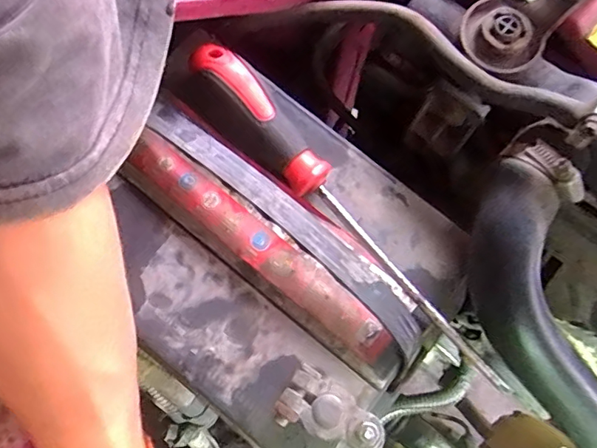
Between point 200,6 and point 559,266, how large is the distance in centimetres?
25.6

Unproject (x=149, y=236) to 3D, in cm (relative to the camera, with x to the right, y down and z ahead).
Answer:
(-8.4, 0.7, 29.1)

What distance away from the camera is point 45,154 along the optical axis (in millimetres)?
186

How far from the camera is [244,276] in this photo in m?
0.288

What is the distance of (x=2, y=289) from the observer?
0.668ft

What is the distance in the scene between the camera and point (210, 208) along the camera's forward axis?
295 millimetres

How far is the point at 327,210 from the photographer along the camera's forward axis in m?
0.288

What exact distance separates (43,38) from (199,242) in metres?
0.145

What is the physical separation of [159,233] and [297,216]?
3.24 inches

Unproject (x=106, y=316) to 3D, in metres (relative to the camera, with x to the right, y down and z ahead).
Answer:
(-0.087, 0.042, 0.234)

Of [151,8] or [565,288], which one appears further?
[565,288]

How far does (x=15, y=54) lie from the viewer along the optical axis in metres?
0.162

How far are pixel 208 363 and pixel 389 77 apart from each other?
0.201 metres

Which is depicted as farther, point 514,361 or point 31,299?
point 514,361

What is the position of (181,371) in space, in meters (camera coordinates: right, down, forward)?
(-0.062, 0.078, 0.274)

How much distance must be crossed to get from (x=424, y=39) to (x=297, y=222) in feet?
0.405

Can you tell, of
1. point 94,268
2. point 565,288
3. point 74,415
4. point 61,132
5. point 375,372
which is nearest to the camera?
point 61,132

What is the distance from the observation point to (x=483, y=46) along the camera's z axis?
0.270 meters

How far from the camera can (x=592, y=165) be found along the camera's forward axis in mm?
268

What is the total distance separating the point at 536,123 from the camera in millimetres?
273

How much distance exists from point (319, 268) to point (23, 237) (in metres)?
0.152

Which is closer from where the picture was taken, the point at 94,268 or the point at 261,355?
the point at 94,268

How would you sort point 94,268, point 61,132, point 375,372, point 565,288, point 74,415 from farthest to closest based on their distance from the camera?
1. point 565,288
2. point 375,372
3. point 74,415
4. point 94,268
5. point 61,132
